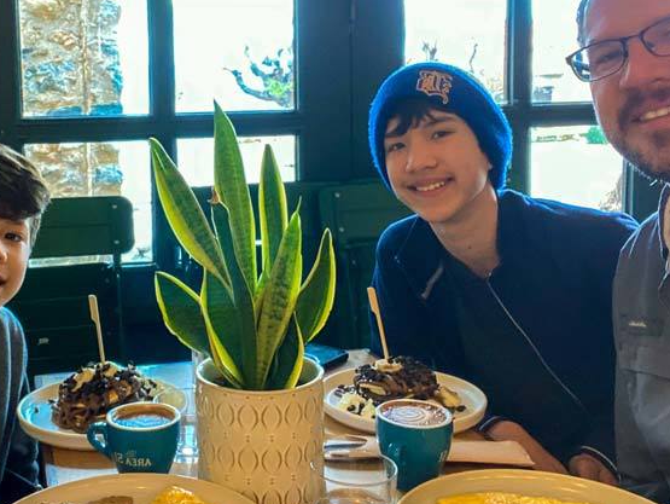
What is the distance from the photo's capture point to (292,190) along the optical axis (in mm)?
2584

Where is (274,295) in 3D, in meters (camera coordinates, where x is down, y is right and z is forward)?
(0.06, -0.09, 1.17)

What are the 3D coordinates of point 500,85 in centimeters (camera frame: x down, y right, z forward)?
(-63, 61, 298)

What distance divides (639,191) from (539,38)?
0.73m

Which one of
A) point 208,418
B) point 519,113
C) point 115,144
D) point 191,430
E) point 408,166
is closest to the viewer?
point 208,418

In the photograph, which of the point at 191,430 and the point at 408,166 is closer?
the point at 191,430

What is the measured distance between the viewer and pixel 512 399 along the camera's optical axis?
191 cm

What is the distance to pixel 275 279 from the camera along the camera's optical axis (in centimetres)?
118

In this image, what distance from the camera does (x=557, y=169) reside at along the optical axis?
314 centimetres

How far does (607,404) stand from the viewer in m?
1.90

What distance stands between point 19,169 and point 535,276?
1.21 metres

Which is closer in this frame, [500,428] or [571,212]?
[500,428]

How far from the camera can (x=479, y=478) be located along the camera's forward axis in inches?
50.2

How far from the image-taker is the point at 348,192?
2637 mm

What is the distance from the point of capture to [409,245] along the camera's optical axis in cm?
209

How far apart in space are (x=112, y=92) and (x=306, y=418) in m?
1.68

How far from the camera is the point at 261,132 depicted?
268cm

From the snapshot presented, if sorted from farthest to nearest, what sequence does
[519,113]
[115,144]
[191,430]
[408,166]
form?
1. [519,113]
2. [115,144]
3. [408,166]
4. [191,430]

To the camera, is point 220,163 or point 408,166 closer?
point 220,163

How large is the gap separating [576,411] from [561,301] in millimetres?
243

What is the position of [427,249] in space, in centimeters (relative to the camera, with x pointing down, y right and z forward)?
(-1, 23, 207)

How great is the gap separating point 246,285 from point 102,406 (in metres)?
0.52

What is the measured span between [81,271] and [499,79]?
1678mm
